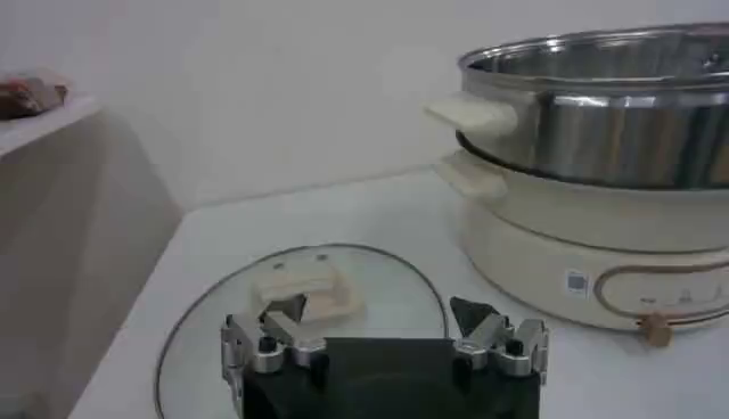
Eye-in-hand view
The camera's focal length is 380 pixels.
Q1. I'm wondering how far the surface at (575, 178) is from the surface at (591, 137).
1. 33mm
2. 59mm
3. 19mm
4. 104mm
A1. 1. 33mm

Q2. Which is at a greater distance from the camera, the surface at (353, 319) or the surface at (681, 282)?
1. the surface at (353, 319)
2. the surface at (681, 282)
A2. 1. the surface at (353, 319)

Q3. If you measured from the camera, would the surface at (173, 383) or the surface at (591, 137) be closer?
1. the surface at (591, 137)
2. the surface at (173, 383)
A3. 1. the surface at (591, 137)

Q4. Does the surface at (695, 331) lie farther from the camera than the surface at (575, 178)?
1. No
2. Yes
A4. 2. Yes

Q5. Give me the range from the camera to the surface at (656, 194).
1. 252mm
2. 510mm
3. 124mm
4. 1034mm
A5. 1. 252mm

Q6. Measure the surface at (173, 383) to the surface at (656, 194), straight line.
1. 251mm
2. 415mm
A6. 2. 415mm

